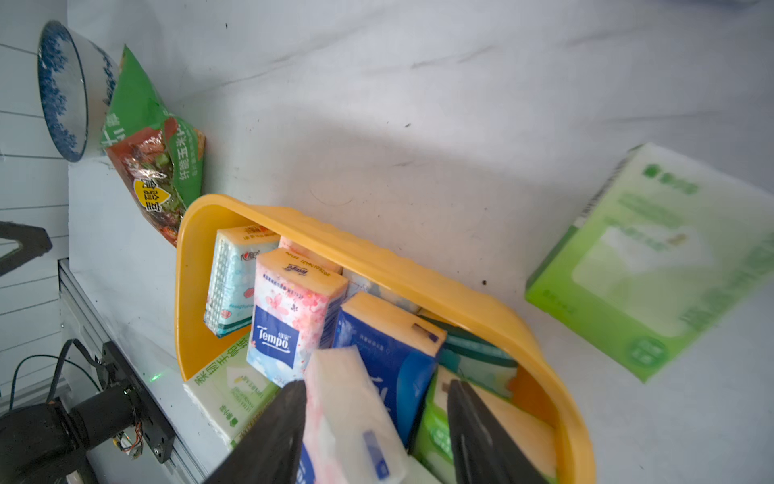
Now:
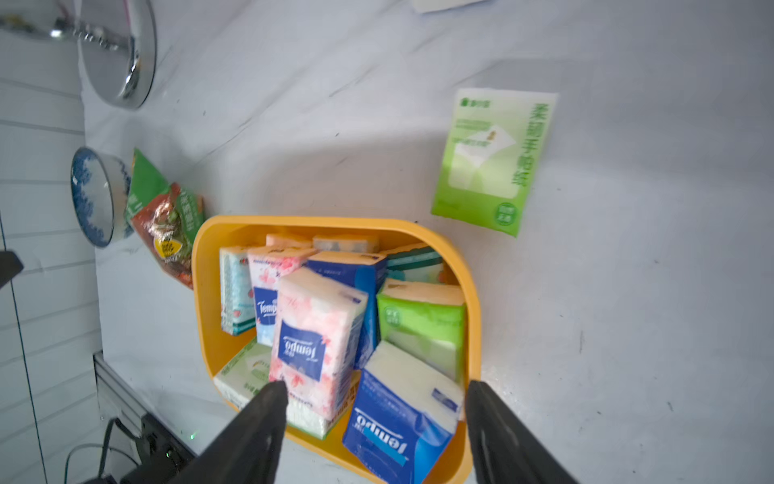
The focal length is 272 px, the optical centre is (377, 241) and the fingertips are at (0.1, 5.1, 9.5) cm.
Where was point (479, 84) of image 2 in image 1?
[669, 139]
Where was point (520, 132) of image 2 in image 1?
[731, 256]
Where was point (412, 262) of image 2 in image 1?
[476, 351]
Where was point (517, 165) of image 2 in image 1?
[701, 299]
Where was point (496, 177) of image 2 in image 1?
[657, 301]
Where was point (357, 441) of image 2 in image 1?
out of view
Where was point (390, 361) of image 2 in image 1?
out of view
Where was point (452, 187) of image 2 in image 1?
[576, 284]
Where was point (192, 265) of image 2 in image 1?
[179, 236]
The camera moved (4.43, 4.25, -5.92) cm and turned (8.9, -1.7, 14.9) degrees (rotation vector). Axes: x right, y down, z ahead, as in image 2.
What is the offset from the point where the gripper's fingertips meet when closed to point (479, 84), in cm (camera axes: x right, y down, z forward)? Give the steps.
Same point in image 1: (669, 139)
Lens distortion: small
With the camera's turn undone = (669, 139) rotated by (-8.9, 1.7, -14.9) degrees = (637, 113)
Shift in x = 637 - 479 = 158 px
Pixels from centre = 637 - 377 = 260 px
Depth = (focal length * move right - pixels from centre * move ahead) / shift = (272 * 4.43 - 260 * (-5.92)) / 158 = (1204.96 - (-1539.2)) / 158 = 2744.16 / 158 = 17.4 cm
Right of the camera ~ 6.5 cm
Down from the camera ~ -9.5 cm
From the fingertips = (right, down, depth) - fingertips = (6.5, -9.5, 17.4) - (0.1, 5.1, 9.5) = (6.4, -14.6, 7.9) cm
Would closing now pinch that exact spot? no
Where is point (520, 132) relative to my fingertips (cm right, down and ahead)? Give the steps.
Same point in image 1: (731, 256)
Lens distortion: small
With the camera's turn undone = (731, 256) rotated by (-8.9, 1.7, -14.9) degrees = (748, 203)
Shift in x = 748 - 520 = 228 px
Pixels from centre = 748 - 377 = 371 px
Depth = (focal length * move right - pixels from centre * move ahead) / shift = (272 * 4.43 - 371 * (-5.92)) / 228 = (1204.96 - (-2196.32)) / 228 = 3401.28 / 228 = 14.9 cm
Right of the camera ~ 7.9 cm
Down from the camera ~ -5.6 cm
From the fingertips = (right, down, depth) - fingertips = (7.9, -5.6, 14.9) - (0.1, 5.1, 9.5) = (7.8, -10.7, 5.4) cm
Would closing now pinch that exact spot? no
